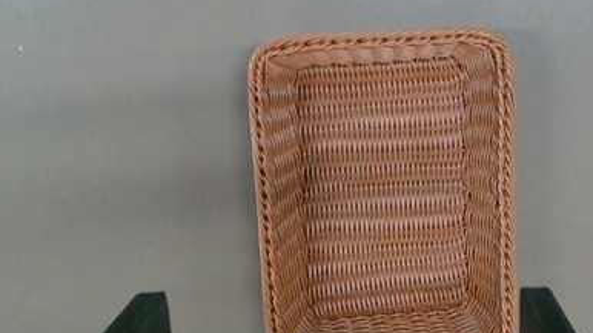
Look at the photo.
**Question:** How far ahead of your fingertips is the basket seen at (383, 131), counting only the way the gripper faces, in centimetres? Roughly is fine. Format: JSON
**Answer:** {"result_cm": 44}

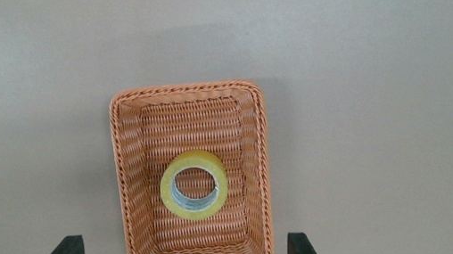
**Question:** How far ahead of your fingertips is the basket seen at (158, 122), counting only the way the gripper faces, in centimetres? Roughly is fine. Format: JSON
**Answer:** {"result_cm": 44}

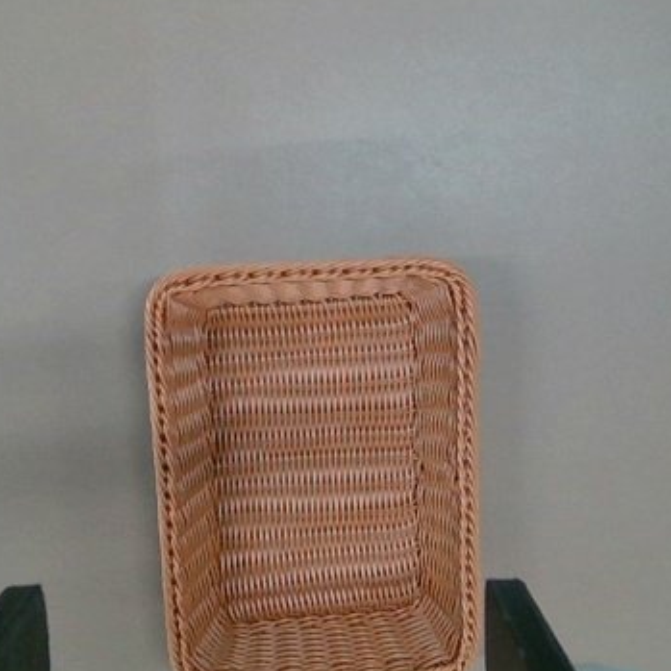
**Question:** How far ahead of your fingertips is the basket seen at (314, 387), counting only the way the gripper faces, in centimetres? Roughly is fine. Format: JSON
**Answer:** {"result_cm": 44}

